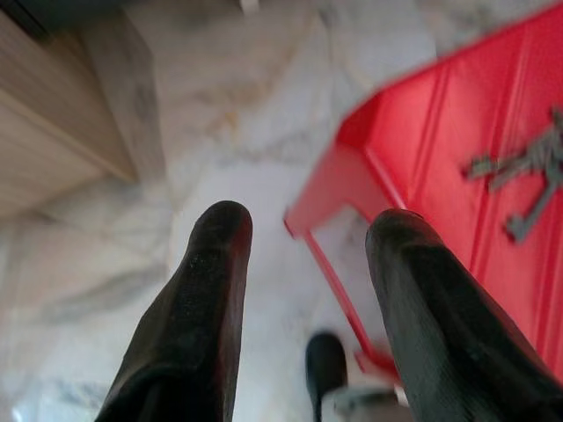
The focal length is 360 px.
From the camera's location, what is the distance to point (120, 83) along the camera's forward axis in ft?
2.613

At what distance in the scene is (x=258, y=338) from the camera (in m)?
0.626

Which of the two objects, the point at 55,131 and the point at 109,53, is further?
the point at 109,53

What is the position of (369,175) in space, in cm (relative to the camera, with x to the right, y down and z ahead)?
(6.1, -2.3, 25.8)

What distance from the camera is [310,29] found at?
2.611 feet

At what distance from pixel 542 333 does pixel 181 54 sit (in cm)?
82.9

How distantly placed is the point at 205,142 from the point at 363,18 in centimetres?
45.1

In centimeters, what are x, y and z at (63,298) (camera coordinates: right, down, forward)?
(-41.1, 17.0, 66.3)

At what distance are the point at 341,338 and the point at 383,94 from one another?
0.476m

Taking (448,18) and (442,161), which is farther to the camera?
(448,18)

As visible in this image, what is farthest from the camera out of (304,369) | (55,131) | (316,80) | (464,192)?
(316,80)

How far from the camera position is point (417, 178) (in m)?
0.248

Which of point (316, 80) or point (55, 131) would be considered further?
point (316, 80)

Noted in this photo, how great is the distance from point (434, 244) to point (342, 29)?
0.826 meters

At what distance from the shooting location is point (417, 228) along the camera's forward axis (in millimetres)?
86

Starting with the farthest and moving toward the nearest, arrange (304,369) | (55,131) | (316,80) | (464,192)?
(316,80) > (304,369) > (55,131) > (464,192)

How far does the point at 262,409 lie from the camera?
601 mm

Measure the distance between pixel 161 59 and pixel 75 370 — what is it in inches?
26.04

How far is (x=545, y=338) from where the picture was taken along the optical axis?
0.224m

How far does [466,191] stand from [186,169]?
1.881ft

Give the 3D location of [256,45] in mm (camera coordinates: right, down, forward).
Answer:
(-62, -365, 802)

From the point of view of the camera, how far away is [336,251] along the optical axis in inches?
25.65

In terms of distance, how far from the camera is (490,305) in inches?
2.43
